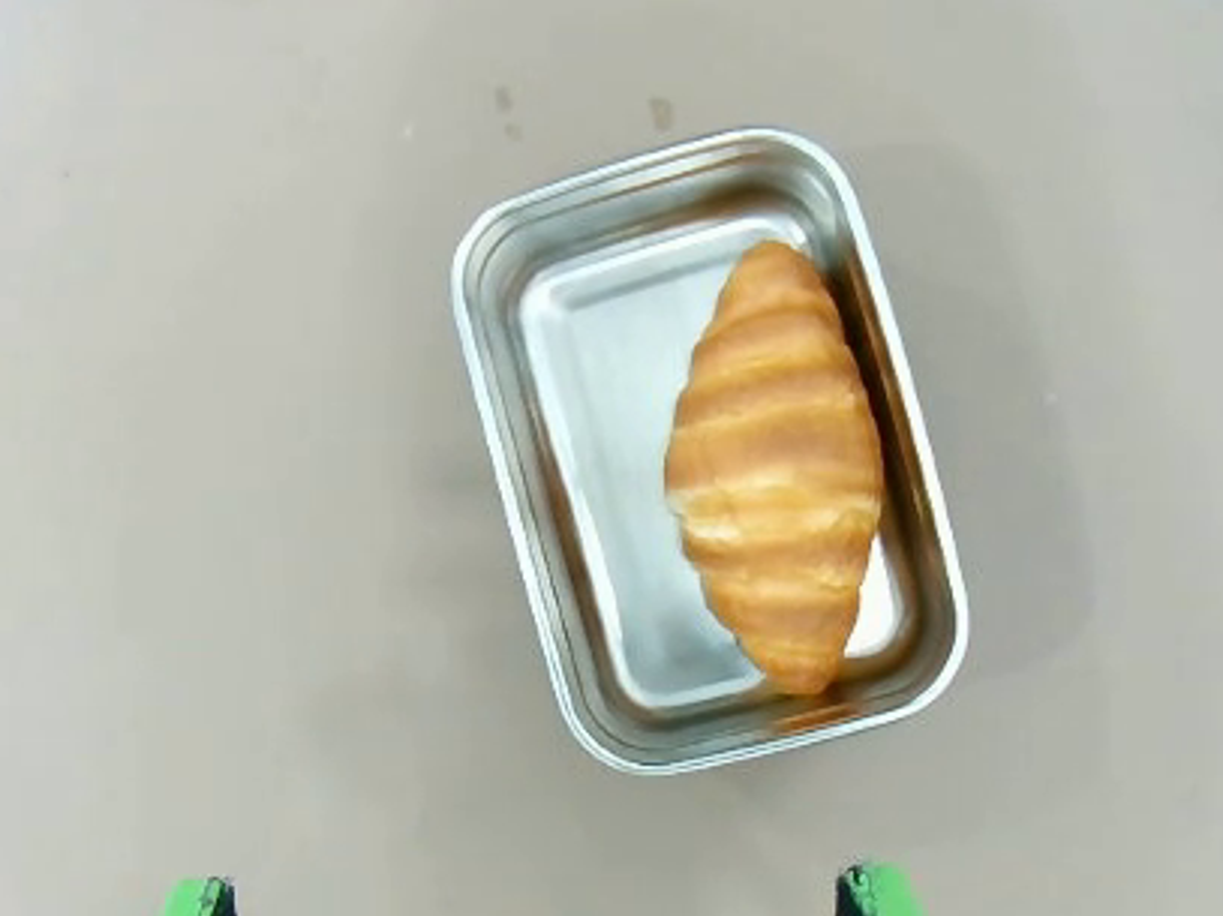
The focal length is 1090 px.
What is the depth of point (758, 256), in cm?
34.0
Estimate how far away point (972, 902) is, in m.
0.36
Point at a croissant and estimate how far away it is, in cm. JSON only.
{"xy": [773, 473], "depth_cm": 32.2}
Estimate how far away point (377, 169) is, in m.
0.39
